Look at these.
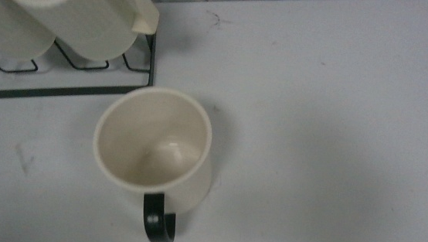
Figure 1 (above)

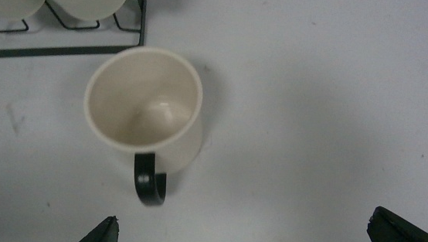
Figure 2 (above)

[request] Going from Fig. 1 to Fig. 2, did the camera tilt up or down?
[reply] down
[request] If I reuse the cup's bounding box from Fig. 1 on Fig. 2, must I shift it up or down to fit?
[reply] up
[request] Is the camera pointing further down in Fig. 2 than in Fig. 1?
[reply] yes
